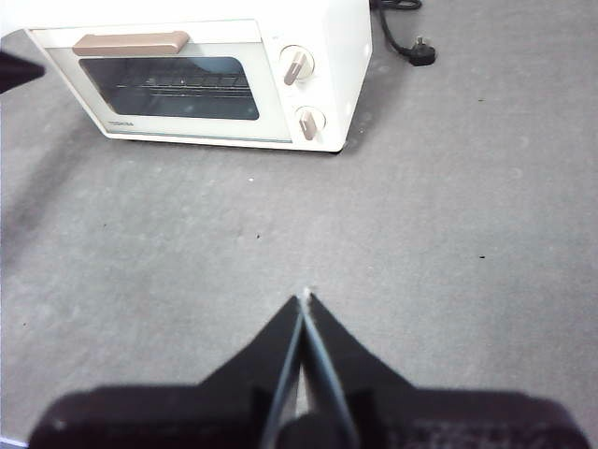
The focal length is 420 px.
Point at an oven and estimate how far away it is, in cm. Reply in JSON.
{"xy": [279, 104], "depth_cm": 48.6}
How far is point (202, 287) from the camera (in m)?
0.476
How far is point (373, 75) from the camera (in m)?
0.641
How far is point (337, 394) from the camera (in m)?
0.079
